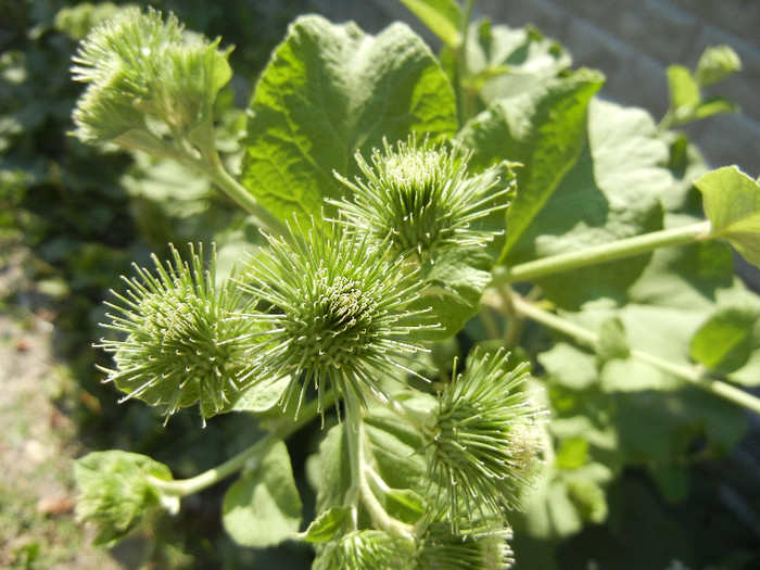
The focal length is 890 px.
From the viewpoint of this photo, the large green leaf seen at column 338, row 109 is 196 mm away.
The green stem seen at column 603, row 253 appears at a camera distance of 189 mm.
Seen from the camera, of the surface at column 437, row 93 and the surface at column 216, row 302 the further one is the surface at column 437, row 93.
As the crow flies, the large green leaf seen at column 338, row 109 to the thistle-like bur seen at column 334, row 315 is 59 mm.
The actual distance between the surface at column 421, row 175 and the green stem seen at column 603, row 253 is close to 47 mm.
